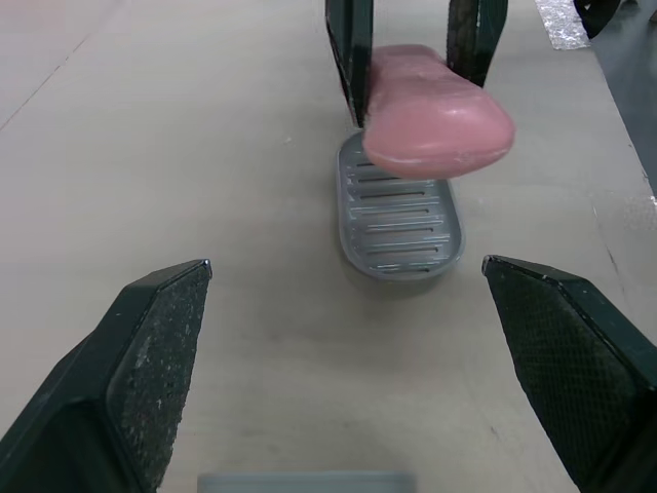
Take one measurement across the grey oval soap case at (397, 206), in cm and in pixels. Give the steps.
True size ≈ 5.6 cm
Edges: (338, 206), (454, 206)
Apparent size = 454 - 338 = 116 px
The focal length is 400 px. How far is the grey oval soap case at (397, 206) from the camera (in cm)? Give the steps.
Distance from the camera = focal length × true size / apparent size = 400 × 5.6 / 116 = 19.3 cm
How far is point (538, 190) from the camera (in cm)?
20.0
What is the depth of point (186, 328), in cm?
8.3
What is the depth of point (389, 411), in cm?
14.1
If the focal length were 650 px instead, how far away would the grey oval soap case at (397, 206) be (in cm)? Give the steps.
Distance from the camera = focal length × true size / apparent size = 650 × 5.6 / 116 = 31.4 cm
